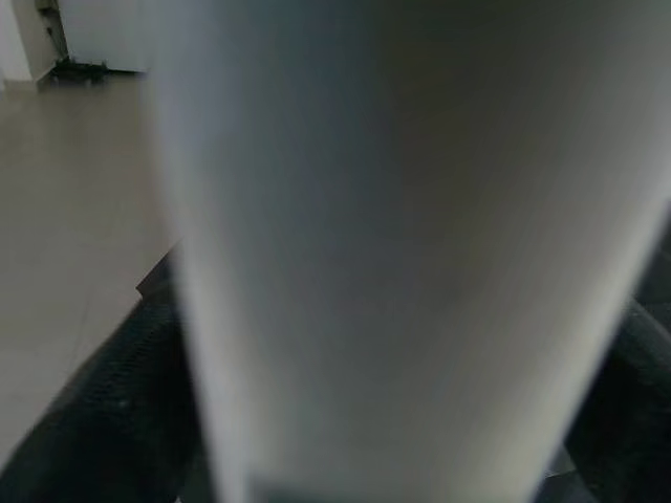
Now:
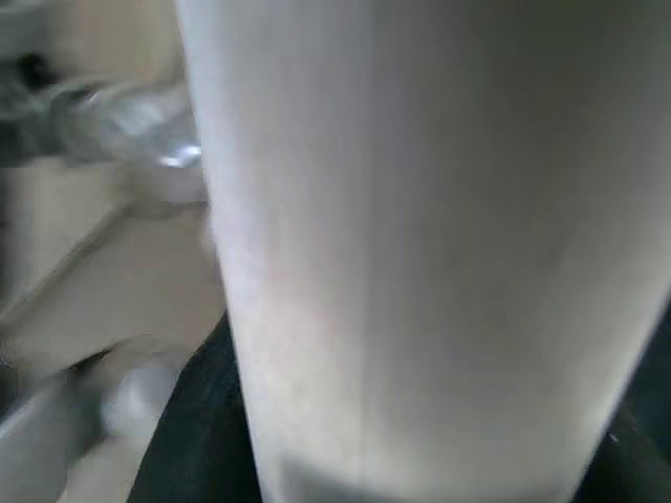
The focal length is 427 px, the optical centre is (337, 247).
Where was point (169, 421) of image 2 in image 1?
on the gripper
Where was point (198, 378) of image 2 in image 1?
on the gripper
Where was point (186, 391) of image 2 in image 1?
on the gripper
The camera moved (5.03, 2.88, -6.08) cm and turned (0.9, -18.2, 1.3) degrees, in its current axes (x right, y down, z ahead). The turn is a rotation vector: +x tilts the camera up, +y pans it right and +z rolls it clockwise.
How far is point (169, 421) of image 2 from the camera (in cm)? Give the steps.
In image 1: it moves with the camera, so can't triangulate
Estimated depth ≈ 6.1 cm
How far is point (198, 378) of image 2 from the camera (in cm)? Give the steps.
In image 1: it moves with the camera, so can't triangulate
Estimated depth ≈ 6.4 cm
